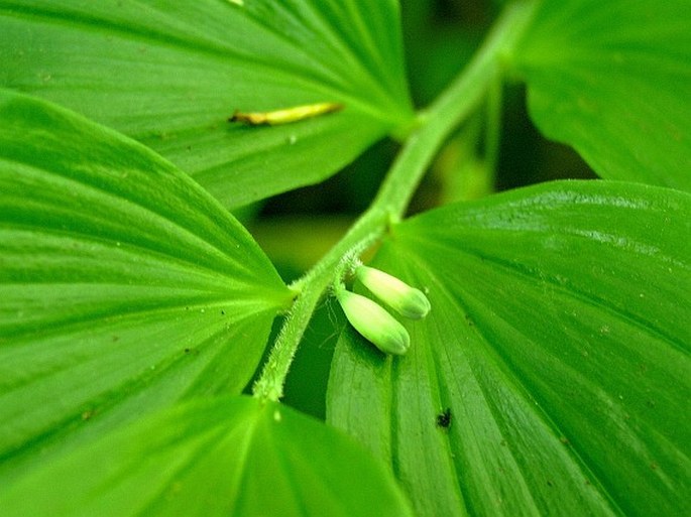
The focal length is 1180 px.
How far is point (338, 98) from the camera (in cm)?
17.1
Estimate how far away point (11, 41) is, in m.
0.146
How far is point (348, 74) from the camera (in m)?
0.173
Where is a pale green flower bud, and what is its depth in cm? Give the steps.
Position in the image: (374, 322)
Endpoints: (338, 291), (407, 351)
Size in pixels = sqrt((407 - 338)^2 + (351 - 291)^2) = 91 px
Physical size ≈ 1.1 cm
Depth = focal length * physical size / size in pixels = 1180 * 1.1 / 91 = 14.3 cm
